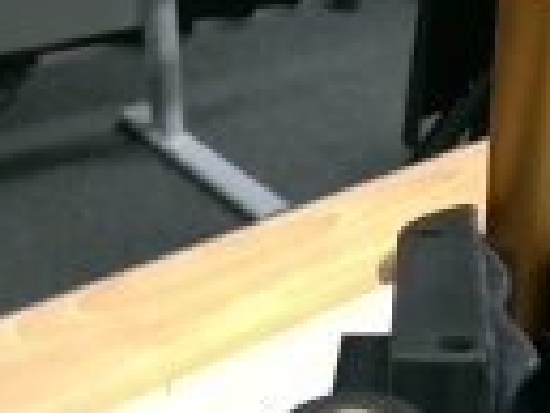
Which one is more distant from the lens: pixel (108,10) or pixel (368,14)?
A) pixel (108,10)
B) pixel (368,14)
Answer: B)
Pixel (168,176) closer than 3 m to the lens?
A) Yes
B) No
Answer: A)
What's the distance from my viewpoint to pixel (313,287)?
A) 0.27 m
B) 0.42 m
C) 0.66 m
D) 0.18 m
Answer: B)
